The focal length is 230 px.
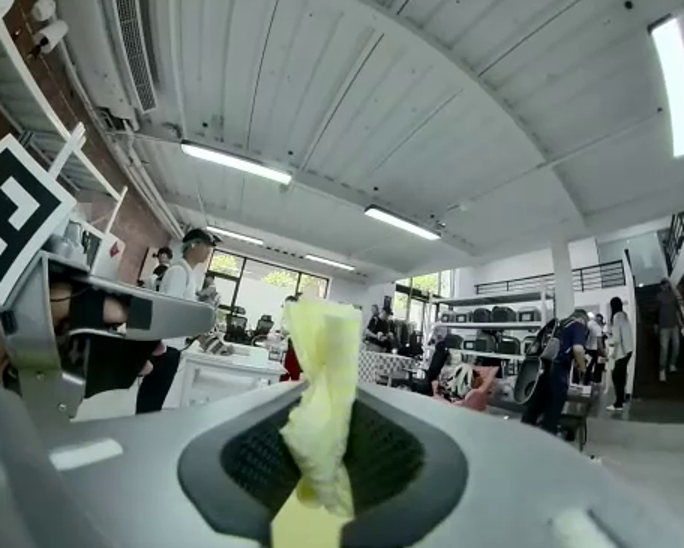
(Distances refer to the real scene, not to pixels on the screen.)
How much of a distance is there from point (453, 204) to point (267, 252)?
12.624 ft

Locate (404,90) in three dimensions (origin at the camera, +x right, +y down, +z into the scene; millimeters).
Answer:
(493, -1405, 1420)

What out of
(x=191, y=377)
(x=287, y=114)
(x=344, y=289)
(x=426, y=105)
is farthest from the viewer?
(x=344, y=289)

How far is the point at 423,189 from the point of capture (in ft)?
8.429

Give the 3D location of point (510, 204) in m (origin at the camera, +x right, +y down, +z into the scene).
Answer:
(2.130, -0.853, 2.410)

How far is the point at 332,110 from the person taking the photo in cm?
169.1

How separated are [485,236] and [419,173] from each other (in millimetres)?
1830

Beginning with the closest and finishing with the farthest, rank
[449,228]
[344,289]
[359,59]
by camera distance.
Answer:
[359,59]
[449,228]
[344,289]

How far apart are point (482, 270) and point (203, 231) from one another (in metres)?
6.350

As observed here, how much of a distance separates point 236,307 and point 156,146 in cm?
345.9

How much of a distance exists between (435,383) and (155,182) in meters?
5.304

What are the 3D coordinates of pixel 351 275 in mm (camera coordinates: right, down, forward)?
(225, 34, 5175)

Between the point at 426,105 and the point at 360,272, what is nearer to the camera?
the point at 426,105

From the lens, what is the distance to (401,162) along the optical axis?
7.258ft

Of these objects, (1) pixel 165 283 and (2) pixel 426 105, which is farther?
(2) pixel 426 105

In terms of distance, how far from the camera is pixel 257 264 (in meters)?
4.940

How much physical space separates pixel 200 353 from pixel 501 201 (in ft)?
10.985

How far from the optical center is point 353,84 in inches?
56.70

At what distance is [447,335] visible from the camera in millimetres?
3367

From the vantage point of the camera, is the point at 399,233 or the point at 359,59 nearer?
the point at 359,59

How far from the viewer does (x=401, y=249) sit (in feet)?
14.232

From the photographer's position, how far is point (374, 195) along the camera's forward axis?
112.87 inches

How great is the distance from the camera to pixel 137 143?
6.834 feet
